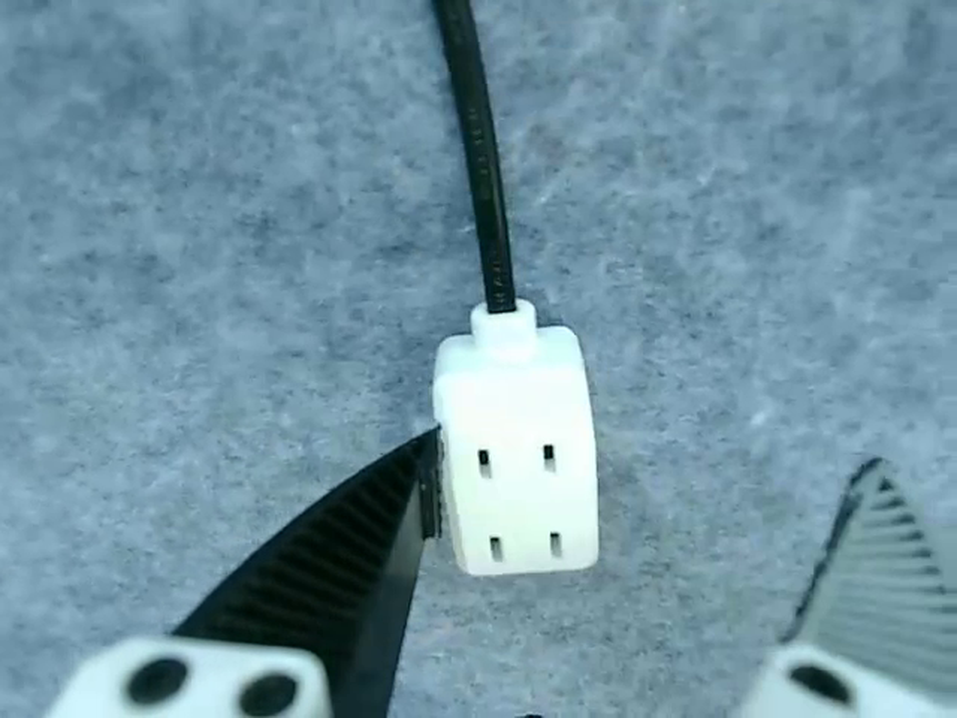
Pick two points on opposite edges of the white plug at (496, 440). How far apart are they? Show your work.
Real span ~ 2.7 cm
Endpoints: (444, 446), (592, 430)
Span in pixels = sqrt((592 - 444)**2 + (446 - 430)**2) = 149 px
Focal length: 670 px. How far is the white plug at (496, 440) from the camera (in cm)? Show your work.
Depth = focal length * real span / span in pixels = 670 * 2.7 / 149 = 12.1 cm
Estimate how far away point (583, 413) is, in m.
0.119
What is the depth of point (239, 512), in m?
0.158
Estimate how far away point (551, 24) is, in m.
0.101
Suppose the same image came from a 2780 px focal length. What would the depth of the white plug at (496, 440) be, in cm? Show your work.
Depth = focal length * real span / span in pixels = 2780 * 2.7 / 149 = 50.4 cm
